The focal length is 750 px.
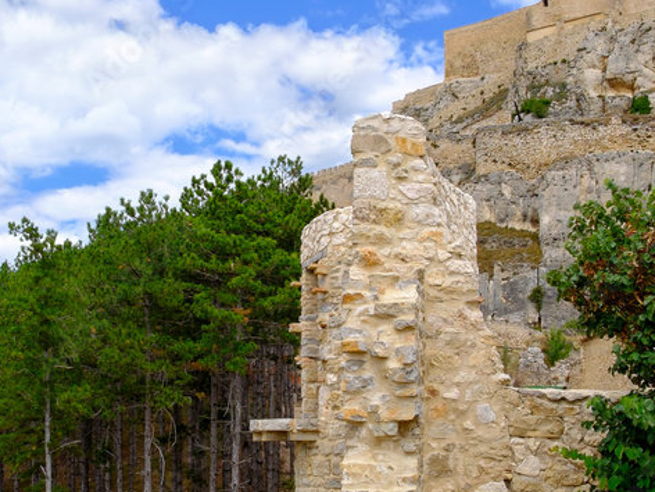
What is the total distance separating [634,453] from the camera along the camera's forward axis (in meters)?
4.80

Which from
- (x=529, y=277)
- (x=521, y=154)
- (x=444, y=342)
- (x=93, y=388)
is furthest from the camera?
(x=521, y=154)

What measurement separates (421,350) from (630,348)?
1431 millimetres

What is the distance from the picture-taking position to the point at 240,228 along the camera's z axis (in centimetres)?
1561

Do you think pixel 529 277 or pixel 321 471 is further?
pixel 529 277

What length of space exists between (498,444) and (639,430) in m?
0.99

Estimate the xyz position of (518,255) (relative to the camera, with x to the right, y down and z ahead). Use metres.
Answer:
(9.21, 0.53, 38.21)

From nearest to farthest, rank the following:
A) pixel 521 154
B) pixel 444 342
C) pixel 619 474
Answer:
pixel 619 474 → pixel 444 342 → pixel 521 154

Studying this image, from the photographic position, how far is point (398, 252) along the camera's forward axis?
5724mm

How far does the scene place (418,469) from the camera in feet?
16.2

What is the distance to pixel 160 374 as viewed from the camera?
1551 cm

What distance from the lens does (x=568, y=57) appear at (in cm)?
5150

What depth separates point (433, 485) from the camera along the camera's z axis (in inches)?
216

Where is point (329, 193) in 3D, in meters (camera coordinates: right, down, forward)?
(0.00, -3.64, 54.59)

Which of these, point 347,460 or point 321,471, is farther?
point 321,471

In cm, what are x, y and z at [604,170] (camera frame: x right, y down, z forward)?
(1390, -374, 4043)

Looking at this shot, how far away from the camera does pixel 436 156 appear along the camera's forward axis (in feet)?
157

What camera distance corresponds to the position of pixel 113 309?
594 inches

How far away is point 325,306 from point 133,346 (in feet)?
30.1

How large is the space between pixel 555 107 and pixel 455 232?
4489cm

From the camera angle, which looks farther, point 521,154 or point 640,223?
point 521,154

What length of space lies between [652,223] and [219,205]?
38.5ft

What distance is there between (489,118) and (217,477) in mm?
39819
